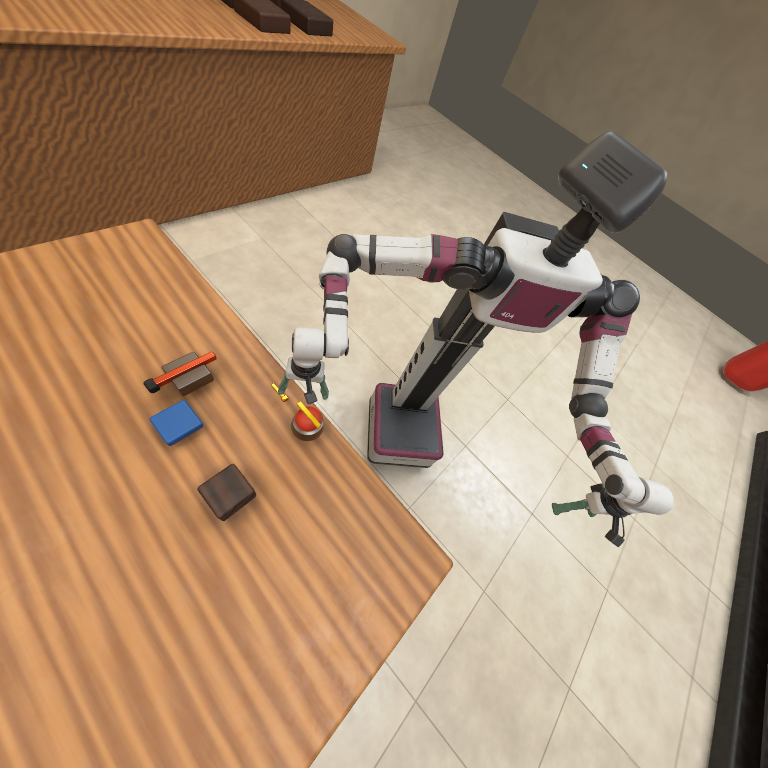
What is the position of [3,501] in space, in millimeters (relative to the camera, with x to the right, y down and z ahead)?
(-884, 273, 720)

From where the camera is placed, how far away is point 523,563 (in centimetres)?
172.1

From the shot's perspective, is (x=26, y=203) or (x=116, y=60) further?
(x=26, y=203)

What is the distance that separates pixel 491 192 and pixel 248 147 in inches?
112.69

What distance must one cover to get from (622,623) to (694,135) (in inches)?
278.96

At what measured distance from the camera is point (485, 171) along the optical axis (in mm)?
4082

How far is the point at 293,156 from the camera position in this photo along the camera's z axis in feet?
8.443

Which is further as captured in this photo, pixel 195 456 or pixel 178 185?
pixel 178 185

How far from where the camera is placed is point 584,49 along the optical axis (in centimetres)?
521.1

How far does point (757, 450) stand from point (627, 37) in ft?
20.979

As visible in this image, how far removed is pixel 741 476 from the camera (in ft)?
8.159

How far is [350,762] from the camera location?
119.0 centimetres

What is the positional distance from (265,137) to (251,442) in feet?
8.181

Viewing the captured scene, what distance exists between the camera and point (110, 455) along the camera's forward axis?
817mm

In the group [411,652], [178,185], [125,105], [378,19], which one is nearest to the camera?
[411,652]

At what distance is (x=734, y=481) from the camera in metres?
2.440

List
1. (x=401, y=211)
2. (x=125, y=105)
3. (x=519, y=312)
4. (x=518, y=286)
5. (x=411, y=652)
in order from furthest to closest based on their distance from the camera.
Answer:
(x=401, y=211), (x=125, y=105), (x=411, y=652), (x=519, y=312), (x=518, y=286)

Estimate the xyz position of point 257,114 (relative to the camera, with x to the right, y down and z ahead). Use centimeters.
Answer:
(-88.3, -188.1, 216.5)

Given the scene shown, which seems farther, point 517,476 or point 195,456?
point 517,476

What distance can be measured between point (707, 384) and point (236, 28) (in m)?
4.658

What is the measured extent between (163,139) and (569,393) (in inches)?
129.35

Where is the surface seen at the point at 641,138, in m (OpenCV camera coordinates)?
(4.388, -4.183, 5.284)

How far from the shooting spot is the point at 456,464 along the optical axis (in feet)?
6.279
